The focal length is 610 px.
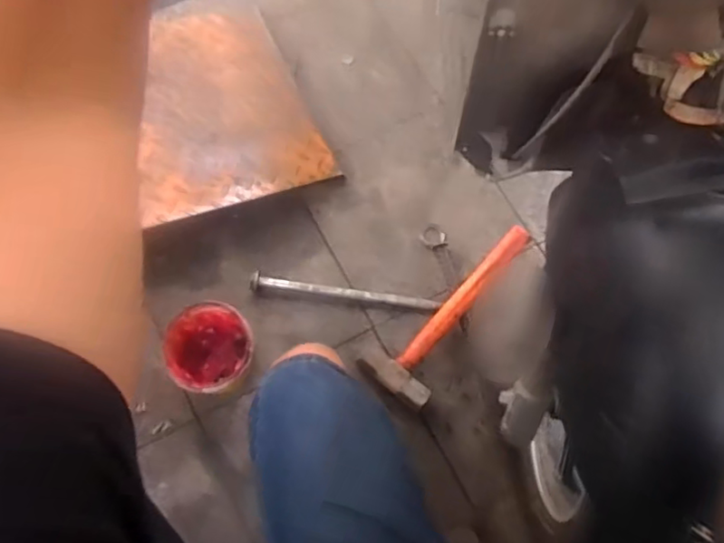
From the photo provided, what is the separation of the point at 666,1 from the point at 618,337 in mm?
228

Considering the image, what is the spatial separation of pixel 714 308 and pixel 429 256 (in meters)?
0.571

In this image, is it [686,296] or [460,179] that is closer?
[686,296]

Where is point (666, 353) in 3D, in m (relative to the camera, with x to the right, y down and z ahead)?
(0.213, 0.058, 0.435)

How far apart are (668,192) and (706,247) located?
0.047 metres

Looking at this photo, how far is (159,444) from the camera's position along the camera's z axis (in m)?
0.853

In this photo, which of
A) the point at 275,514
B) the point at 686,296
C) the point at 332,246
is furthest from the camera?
the point at 332,246

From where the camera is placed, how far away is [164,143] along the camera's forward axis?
2.783 feet

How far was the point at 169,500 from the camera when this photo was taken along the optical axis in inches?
34.07

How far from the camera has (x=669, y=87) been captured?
402 mm

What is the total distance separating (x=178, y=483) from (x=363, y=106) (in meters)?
0.673

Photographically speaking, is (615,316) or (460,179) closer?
(615,316)

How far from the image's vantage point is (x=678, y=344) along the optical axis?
431 mm

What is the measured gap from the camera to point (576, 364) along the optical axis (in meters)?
0.476

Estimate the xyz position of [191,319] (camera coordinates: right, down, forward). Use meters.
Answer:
(-0.235, 0.066, 0.832)

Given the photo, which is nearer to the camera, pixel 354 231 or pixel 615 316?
pixel 615 316

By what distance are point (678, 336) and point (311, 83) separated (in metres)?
0.788

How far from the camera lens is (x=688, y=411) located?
42.8 centimetres

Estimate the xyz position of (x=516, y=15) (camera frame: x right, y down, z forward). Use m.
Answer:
(0.106, -0.175, 0.430)

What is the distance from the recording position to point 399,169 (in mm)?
1015

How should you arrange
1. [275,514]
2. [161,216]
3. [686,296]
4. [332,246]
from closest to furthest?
[686,296]
[275,514]
[161,216]
[332,246]

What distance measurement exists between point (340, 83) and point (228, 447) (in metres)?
0.628

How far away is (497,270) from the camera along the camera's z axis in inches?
36.65
